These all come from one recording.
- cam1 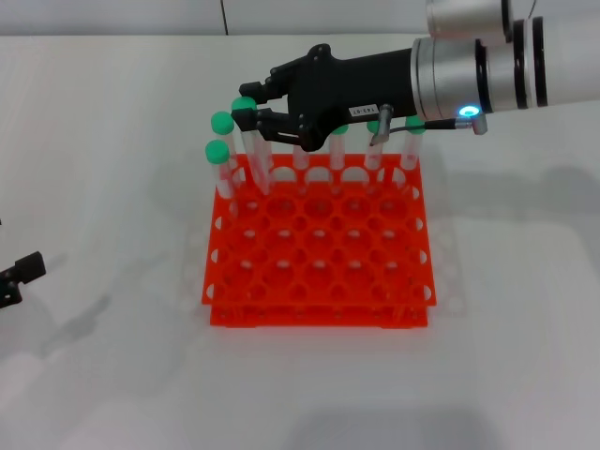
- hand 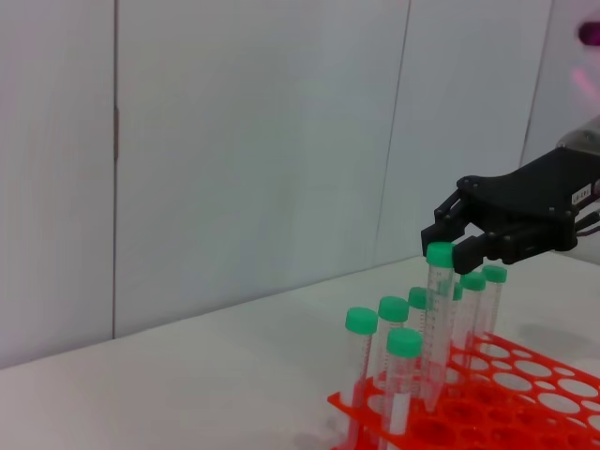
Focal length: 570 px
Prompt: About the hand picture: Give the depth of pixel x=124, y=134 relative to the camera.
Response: 52 cm

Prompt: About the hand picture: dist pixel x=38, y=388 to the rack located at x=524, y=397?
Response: 38 cm

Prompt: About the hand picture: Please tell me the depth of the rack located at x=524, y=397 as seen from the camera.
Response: 43 cm

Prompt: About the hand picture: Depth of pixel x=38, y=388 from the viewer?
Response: 47 cm

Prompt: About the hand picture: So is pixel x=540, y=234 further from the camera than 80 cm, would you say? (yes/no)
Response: no

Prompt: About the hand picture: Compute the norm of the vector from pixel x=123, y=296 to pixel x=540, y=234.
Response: 39 cm

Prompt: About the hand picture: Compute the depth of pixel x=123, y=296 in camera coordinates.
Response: 57 cm

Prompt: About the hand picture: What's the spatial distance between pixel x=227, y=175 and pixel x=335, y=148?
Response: 16 cm

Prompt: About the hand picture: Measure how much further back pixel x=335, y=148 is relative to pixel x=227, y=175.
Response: 10 cm

